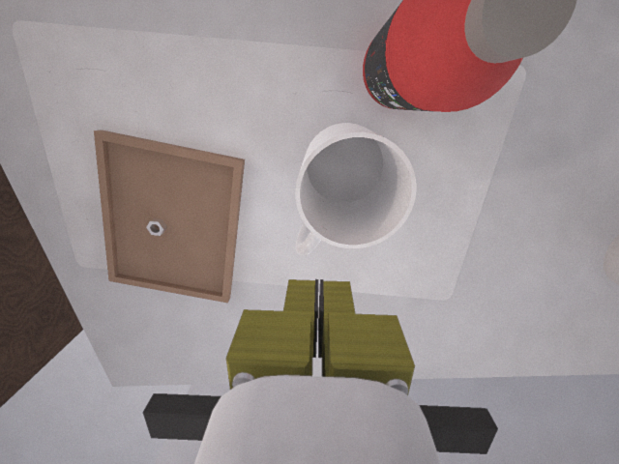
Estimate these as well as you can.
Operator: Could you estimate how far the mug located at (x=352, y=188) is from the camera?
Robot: Approx. 29.3 centimetres.
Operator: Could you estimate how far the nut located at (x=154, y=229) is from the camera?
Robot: Approx. 31.8 centimetres.
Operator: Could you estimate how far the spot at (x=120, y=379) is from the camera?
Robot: Approx. 42.7 centimetres.
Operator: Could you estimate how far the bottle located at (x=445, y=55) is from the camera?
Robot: Approx. 12.6 centimetres.
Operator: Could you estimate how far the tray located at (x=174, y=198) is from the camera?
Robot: Approx. 30.6 centimetres.
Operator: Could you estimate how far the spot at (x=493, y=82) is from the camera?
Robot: Approx. 13.7 centimetres.
